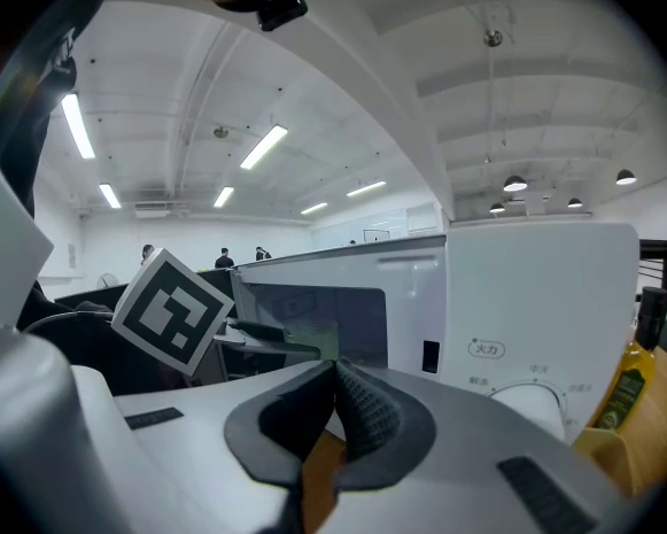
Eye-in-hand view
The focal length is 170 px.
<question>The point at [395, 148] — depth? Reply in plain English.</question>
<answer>Close to 3.89 meters.</answer>
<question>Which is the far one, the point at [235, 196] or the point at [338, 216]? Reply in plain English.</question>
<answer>The point at [338, 216] is the farther one.</answer>
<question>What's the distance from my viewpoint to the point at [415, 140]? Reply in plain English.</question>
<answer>The camera is 1.75 meters from the point at [415, 140].</answer>
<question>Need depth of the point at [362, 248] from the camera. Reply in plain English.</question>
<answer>Estimated at 0.12 meters.</answer>
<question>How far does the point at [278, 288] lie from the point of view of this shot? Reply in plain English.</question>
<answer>It's about 0.39 meters away.</answer>
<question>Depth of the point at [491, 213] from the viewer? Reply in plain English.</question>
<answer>Its depth is about 4.69 meters.</answer>
